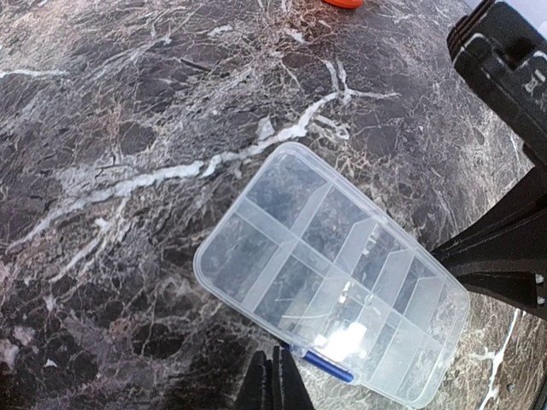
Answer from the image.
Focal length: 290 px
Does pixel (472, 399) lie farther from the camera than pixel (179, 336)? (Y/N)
Y

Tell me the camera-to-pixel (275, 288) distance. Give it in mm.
115 mm

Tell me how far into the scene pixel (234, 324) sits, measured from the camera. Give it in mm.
109 mm

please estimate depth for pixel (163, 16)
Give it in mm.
136 mm

